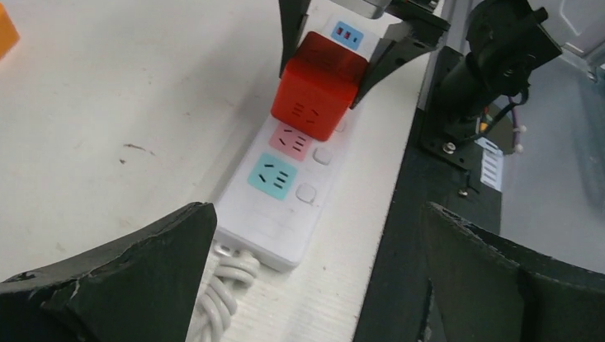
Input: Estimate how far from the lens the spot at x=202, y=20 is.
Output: It's 40.3 cm away.
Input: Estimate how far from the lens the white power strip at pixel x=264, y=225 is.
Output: It's 27.8 cm away.
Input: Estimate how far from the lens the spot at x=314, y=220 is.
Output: It's 29.2 cm away.
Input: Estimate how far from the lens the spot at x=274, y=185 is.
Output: It's 29.5 cm away.
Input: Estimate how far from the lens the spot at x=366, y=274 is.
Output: It's 31.3 cm away.
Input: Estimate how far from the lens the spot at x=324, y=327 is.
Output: It's 28.3 cm away.
